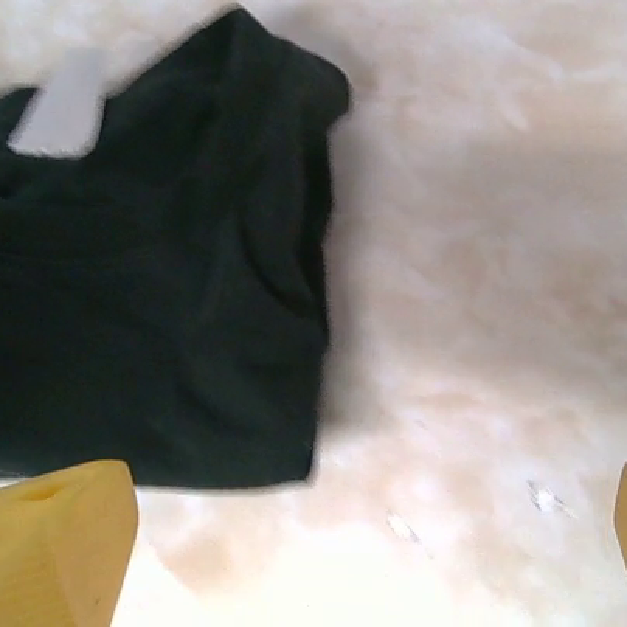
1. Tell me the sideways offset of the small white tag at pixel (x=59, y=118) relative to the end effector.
left: 11.9cm
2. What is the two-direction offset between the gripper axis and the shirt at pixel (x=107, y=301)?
left: 9.6cm and down: 3.7cm
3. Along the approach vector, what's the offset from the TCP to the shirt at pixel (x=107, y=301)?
around 12.4cm
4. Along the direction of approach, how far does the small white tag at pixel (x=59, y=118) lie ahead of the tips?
around 16.3cm
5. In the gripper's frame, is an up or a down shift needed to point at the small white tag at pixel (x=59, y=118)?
up
